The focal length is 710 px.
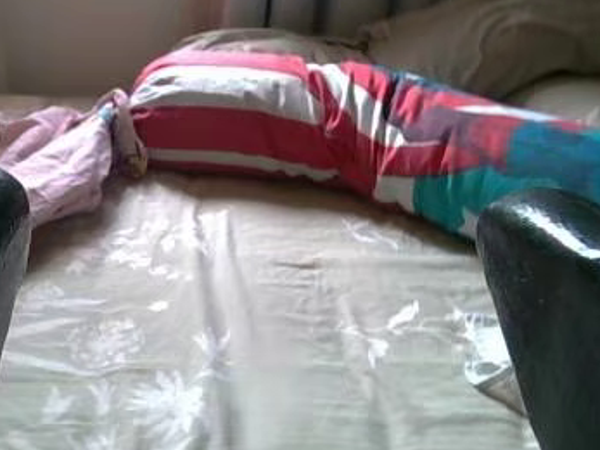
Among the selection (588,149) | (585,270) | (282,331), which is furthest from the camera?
(588,149)

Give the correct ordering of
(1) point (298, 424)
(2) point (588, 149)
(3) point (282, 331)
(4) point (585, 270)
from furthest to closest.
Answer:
(2) point (588, 149), (3) point (282, 331), (1) point (298, 424), (4) point (585, 270)

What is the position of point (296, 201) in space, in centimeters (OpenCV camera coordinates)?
(-0.8, -3.7, 107.8)

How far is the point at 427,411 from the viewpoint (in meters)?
0.736

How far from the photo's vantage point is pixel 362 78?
42.52 inches

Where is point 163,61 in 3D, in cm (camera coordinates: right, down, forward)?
(-23.2, -27.7, 114.8)

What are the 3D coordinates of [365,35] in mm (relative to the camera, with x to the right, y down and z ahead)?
(128, -377, 1388)

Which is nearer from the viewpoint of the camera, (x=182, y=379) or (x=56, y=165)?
(x=182, y=379)

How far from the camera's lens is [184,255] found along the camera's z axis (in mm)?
921

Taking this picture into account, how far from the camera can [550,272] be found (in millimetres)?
90

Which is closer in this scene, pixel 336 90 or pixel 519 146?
pixel 519 146

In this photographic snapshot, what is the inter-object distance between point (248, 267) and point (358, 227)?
0.647 feet

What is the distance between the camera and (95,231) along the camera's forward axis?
95.2 cm

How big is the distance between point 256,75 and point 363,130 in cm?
19.2

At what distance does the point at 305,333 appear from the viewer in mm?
816

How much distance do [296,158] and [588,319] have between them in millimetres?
1008

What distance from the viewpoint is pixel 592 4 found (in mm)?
1167

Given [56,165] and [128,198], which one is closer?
[56,165]

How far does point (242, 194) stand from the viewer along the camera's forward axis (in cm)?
108.6

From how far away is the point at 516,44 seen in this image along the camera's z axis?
3.927ft

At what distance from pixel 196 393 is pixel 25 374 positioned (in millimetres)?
176

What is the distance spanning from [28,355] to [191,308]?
0.637 feet
